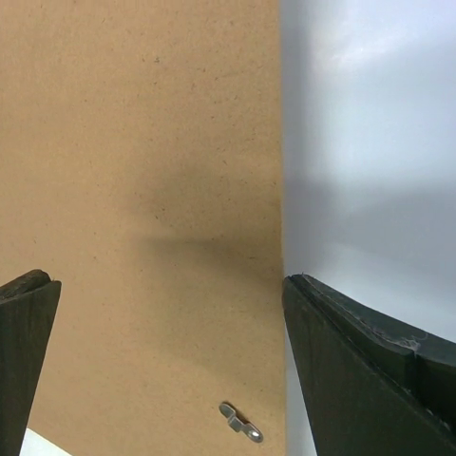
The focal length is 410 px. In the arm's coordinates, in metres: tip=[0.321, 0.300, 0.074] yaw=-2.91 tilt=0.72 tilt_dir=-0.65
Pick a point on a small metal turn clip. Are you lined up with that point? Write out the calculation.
Small metal turn clip: pixel (241, 422)
Going straight down, the gripper lands at: (212, 242)
Offset right in the image: about 0.020 m
Offset up in the image: about -0.089 m
Image right, in the arm's axes = (cos(yaw), sin(yaw)) = (cos(-2.91), sin(-2.91)) = (-0.973, -0.230)
Image up, in the arm's axes = (-sin(yaw), cos(yaw)) = (0.230, -0.973)
Move = offset right * image right + offset up * image up = 0.020 * (-0.973, -0.230) + (-0.089) * (0.230, -0.973) = (-0.040, 0.082) m
Target = tip + move = (0.321, 0.300) + (-0.040, 0.082) = (0.281, 0.382) m
Length of the move = sqrt((-0.040)^2 + 0.082^2) = 0.091 m
Lined up (within 0.02 m)? 0.091 >= 0.02, so no
